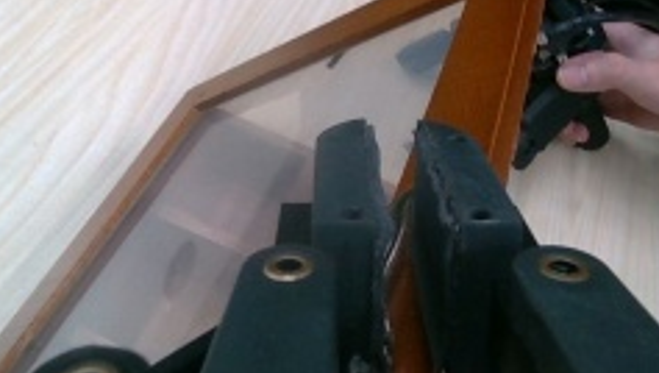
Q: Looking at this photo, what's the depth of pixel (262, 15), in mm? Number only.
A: 450
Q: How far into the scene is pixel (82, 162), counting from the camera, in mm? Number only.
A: 343
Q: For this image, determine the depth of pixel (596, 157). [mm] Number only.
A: 438
